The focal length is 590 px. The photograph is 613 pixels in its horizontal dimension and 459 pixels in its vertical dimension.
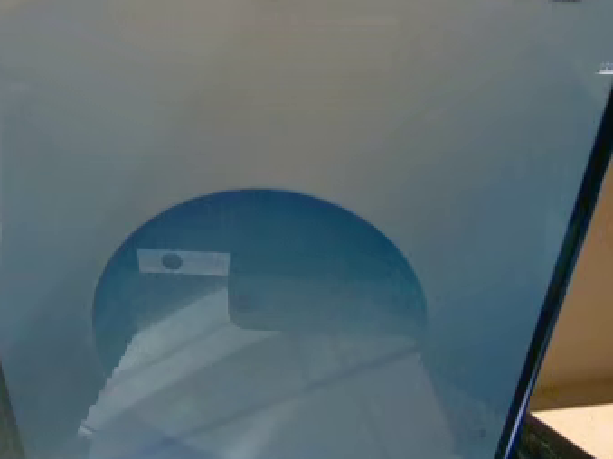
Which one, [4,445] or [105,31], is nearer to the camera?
[105,31]

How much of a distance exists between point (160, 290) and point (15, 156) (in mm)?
24

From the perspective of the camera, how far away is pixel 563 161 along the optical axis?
66mm

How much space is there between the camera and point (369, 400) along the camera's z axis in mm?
83

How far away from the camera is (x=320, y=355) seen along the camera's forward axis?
8.0cm

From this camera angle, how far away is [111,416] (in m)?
0.084

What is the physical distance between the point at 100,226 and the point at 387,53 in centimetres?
3.9

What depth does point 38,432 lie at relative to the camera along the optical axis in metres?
0.085

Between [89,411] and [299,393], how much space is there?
3.1cm

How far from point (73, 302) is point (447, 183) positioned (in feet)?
0.162

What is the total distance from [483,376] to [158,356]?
0.045m

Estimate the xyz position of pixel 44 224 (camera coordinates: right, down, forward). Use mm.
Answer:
(-32, -1, 70)

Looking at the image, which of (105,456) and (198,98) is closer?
(198,98)

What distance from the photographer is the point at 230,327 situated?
0.077 meters

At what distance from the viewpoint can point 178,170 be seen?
6.7 centimetres

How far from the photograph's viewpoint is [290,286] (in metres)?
0.074

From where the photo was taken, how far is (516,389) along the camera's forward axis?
8.3cm

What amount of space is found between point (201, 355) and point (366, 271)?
25 millimetres

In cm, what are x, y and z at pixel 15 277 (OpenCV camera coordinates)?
(-3.8, 0.6, 7.3)

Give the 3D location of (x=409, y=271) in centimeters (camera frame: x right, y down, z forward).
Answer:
(1.3, 0.5, 7.4)
